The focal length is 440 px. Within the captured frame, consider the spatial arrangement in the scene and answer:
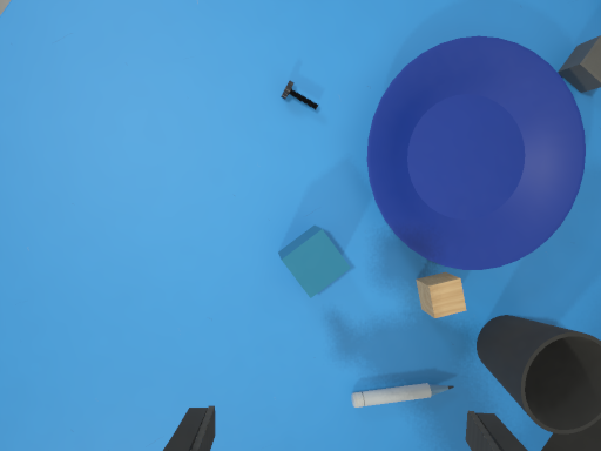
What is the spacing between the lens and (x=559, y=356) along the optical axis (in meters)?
0.354

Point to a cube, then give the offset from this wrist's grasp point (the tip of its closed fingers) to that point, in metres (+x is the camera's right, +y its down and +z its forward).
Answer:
[441,295], offset (0.101, 0.004, 0.232)

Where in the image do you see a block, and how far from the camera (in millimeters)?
(313,260), 319 millimeters

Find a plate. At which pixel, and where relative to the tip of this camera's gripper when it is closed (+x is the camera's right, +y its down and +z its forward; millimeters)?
[475, 153], offset (135, -111, 249)

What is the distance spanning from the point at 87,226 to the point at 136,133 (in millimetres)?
80

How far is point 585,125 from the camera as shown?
1.233ft

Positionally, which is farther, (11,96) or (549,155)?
(549,155)

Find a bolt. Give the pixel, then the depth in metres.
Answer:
(297, 95), 0.335 metres

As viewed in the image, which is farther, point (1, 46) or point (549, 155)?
point (549, 155)

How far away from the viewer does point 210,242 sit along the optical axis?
34.6 cm

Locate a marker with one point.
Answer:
(397, 394)

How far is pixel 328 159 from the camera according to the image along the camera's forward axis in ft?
1.153

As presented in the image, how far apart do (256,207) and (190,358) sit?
0.437 ft

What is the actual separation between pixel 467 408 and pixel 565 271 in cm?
14.8

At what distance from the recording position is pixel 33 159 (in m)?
0.325

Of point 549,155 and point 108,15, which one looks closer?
point 108,15

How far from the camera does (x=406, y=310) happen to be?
0.371 metres

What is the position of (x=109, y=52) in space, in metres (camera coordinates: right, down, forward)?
(-0.142, -0.129, 0.325)

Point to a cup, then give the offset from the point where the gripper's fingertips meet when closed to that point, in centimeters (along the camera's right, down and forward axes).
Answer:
(551, 375), offset (19.4, 7.2, 24.4)

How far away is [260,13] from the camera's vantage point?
33.6cm

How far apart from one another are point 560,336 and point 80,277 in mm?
353

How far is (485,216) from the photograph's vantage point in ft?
1.205

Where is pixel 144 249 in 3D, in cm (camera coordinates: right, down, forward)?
(-12.1, 1.9, 34.0)
